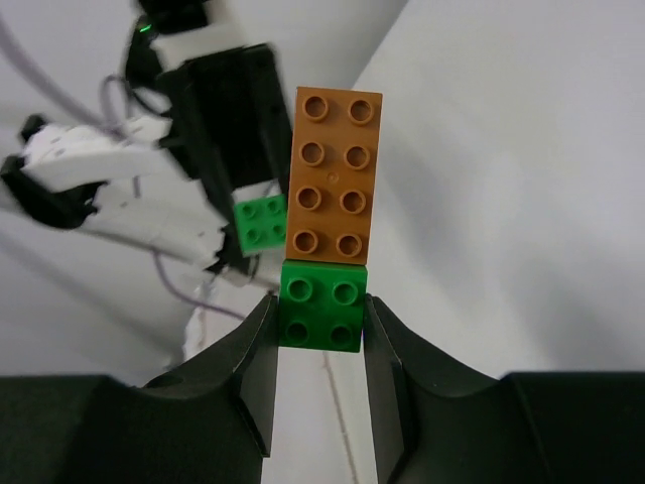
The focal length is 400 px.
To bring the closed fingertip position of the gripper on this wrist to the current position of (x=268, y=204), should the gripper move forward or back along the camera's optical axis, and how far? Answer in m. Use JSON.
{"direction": "forward", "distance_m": 0.093}

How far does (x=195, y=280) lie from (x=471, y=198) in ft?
3.240

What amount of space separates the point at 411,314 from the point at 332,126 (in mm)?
368

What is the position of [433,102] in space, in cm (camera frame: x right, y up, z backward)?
(14.7, 20.5, -56.0)

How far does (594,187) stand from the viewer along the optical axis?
338mm

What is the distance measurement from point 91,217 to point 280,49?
509 mm

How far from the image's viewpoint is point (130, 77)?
1.086 ft

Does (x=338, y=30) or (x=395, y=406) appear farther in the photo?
(x=338, y=30)

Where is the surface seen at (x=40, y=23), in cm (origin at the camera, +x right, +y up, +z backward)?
(-51.1, 39.5, -69.4)

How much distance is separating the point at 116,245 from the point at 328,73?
0.728 meters

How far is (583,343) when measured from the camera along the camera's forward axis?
310 mm

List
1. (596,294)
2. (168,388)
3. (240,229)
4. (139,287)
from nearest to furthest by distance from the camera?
(168,388) < (240,229) < (596,294) < (139,287)

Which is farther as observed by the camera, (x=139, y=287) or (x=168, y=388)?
(x=139, y=287)

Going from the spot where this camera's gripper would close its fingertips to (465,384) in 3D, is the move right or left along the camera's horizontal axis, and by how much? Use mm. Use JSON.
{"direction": "right", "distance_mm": 26}

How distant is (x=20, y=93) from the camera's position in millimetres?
764

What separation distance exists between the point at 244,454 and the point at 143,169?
1.396 feet

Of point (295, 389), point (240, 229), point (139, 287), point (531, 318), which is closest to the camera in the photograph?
point (240, 229)

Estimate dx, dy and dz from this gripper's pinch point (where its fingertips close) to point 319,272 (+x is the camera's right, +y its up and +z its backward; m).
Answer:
(-0.001, 0.012, 0.008)

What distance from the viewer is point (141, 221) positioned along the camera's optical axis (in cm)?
58.0

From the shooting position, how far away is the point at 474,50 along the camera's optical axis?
521mm

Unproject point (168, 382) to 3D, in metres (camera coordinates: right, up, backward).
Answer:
(-0.029, -0.025, -0.072)

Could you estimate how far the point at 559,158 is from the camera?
14.70 inches

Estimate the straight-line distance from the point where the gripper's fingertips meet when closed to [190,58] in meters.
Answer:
0.215

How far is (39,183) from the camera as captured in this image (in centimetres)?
45.5

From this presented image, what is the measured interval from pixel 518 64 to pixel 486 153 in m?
0.110

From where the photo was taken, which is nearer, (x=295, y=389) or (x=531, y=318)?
(x=531, y=318)

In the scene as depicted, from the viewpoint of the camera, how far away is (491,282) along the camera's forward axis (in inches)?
15.51
